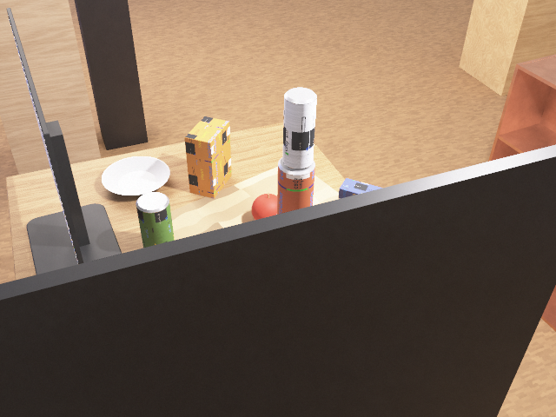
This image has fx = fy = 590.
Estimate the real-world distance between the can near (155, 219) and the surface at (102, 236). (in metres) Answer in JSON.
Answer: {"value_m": 0.17}
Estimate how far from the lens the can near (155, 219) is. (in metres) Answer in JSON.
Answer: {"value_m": 1.17}
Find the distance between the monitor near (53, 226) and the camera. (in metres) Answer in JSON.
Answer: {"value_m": 1.29}
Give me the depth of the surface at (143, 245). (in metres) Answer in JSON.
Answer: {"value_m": 1.23}
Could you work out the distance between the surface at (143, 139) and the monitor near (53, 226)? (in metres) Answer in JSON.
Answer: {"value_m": 1.61}
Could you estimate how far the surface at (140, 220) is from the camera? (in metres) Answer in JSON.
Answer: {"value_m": 1.19}
